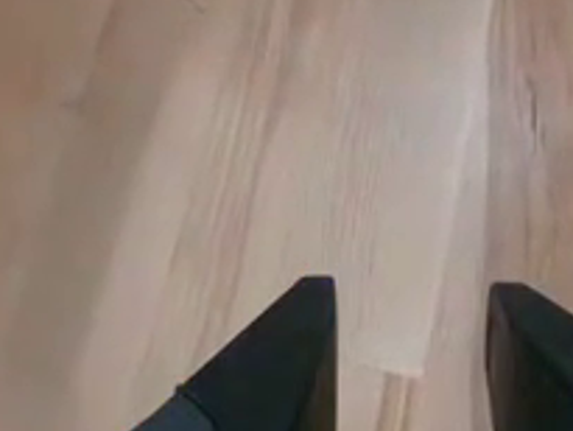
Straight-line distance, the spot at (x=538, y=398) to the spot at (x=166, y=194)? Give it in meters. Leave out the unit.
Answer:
0.233
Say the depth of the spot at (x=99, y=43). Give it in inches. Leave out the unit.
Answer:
12.8
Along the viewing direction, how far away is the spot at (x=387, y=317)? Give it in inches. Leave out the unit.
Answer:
11.5
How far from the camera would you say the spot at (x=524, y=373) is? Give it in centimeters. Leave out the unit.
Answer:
8.9
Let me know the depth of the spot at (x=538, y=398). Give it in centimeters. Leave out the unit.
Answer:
8.6
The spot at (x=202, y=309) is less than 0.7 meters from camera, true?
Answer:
yep
